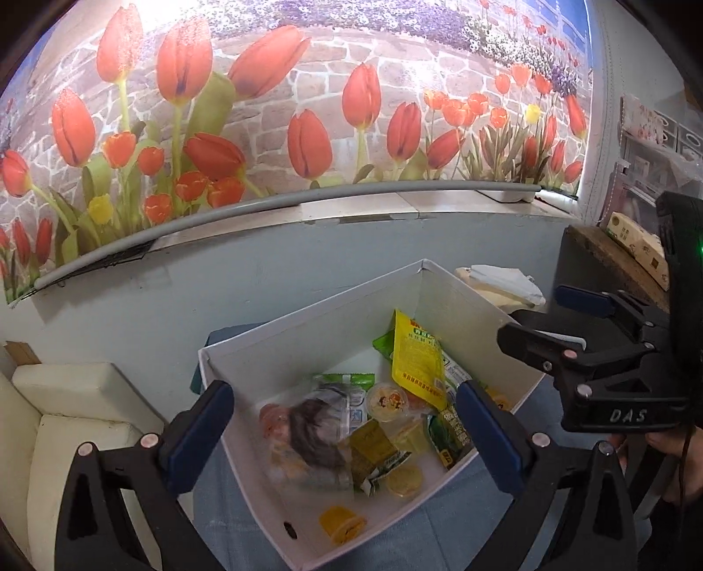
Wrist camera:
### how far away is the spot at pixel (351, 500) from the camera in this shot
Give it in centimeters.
About 21.2 cm from the camera.

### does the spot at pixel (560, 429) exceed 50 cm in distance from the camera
No

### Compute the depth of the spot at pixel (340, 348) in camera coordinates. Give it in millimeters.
It's 328 mm away.

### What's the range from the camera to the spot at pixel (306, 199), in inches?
Around 14.3 in.

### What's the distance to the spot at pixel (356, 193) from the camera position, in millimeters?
Depth: 382 mm.

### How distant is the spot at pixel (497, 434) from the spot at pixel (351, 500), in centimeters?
Looks like 21.1 cm.

